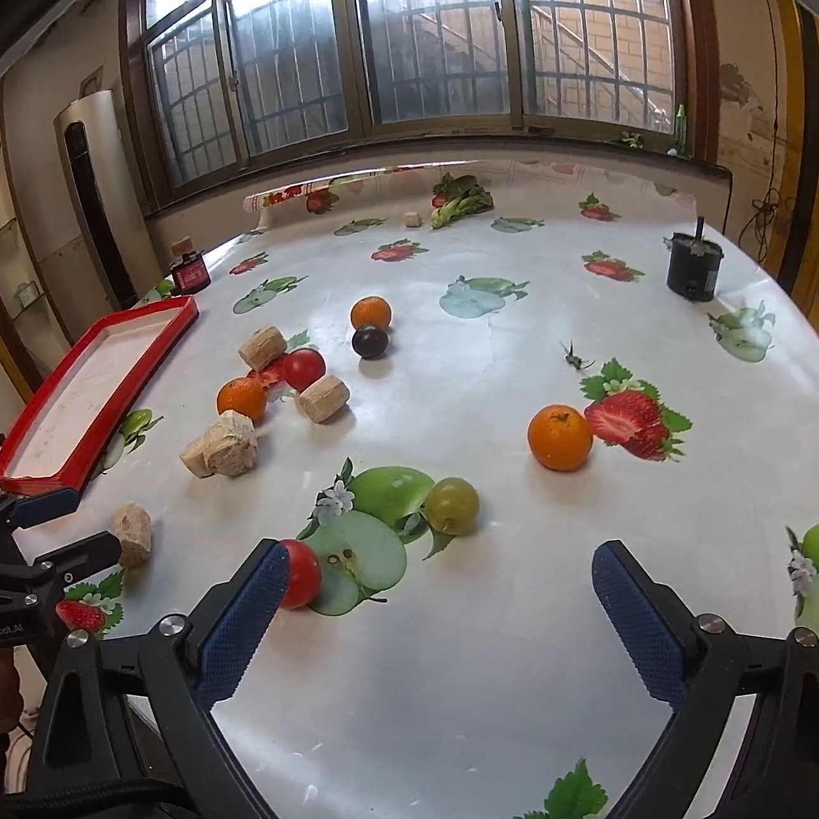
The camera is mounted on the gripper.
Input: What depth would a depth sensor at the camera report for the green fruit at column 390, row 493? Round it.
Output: about 20 cm
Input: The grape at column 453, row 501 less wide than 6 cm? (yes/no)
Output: yes
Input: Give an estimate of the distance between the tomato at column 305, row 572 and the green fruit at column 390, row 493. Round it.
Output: about 7 cm
